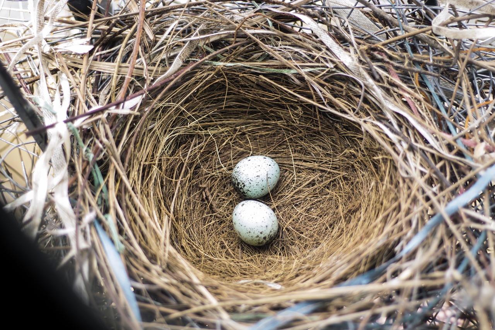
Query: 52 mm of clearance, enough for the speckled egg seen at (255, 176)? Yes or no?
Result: yes
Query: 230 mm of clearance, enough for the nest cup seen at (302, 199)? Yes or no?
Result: yes
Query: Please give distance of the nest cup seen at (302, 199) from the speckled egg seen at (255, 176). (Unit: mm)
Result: 33
